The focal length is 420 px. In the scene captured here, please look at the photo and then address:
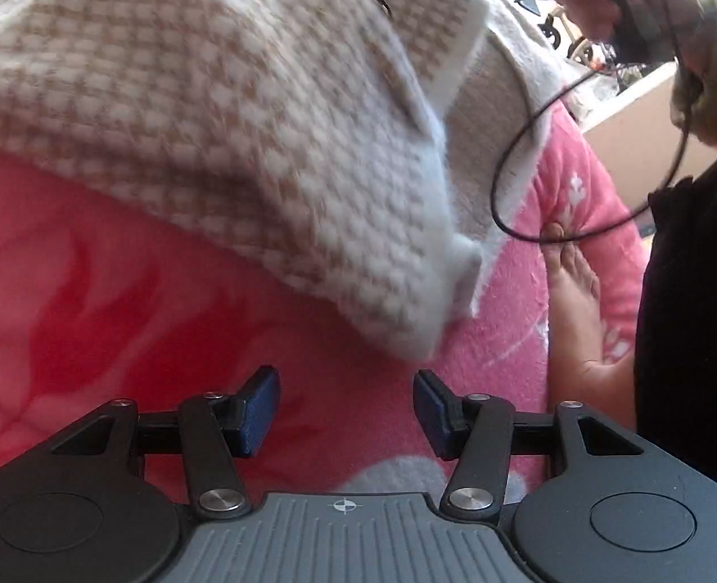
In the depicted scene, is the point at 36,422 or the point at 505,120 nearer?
the point at 36,422

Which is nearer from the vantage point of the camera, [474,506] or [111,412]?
[474,506]

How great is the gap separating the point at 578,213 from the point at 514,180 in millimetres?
130

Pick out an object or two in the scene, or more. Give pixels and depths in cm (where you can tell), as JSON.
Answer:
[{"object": "pink bedspread", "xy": [62, 302], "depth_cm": 13.5}, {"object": "beige sweater", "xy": [210, 122]}]

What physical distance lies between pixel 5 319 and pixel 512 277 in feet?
0.94

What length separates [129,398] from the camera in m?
0.14

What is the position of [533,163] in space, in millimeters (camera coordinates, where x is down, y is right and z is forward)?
(-98, 135, 296)

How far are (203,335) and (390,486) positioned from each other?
11.0 centimetres

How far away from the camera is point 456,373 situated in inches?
8.92

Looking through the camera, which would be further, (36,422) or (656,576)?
(36,422)

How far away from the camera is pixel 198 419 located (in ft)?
0.29

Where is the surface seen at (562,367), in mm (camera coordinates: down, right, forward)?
(59, 157, 297)

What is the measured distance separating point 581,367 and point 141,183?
314 mm

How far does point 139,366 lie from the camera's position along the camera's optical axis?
0.15 meters

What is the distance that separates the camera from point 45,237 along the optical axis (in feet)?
0.44

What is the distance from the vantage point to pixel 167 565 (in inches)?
1.84

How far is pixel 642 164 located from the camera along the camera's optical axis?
51.01 inches

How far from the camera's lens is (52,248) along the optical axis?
13.5 centimetres
